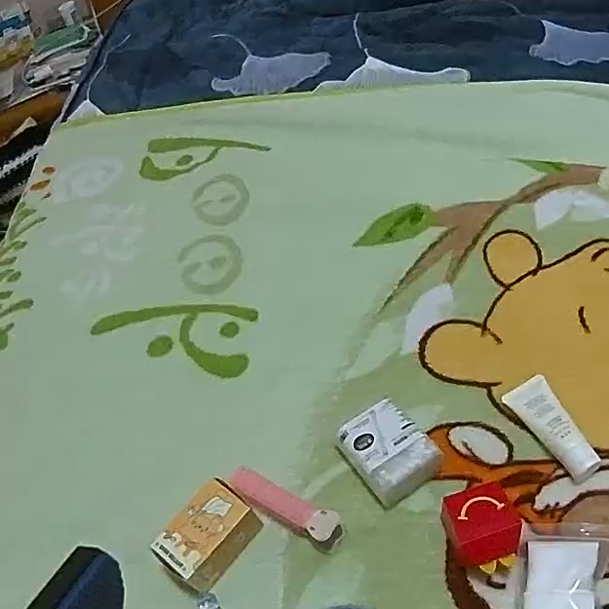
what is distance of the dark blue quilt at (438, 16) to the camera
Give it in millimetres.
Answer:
1013 mm
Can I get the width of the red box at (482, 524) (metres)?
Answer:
0.060 m
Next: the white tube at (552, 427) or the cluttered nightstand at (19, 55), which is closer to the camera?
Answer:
The white tube
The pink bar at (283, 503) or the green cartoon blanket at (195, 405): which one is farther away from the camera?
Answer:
The green cartoon blanket
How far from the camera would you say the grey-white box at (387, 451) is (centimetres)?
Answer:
49.0 cm
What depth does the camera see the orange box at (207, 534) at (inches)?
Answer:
17.4 in
